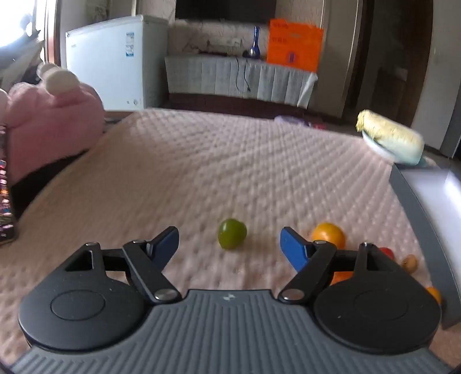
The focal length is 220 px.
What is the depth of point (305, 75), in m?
1.520
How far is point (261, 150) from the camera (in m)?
0.304
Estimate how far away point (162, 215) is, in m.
0.198
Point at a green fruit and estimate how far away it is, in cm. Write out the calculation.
Location: (232, 230)
Endpoints: (224, 249), (238, 220)
Size in pixels = √((238 − 224)² + (249 − 220)²) = 32 px
Actual size ≈ 2.8 cm
Depth = focal length × actual size ÷ size in pixels = 220 × 2.8 ÷ 32 = 19.2 cm
